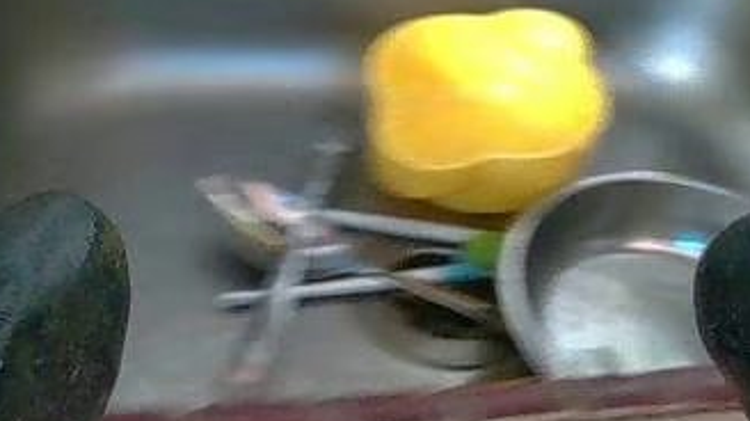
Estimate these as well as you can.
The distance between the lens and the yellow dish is 409 mm.
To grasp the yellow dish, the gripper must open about 109 mm.
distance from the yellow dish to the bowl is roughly 101 mm
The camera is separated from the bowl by 381 mm.
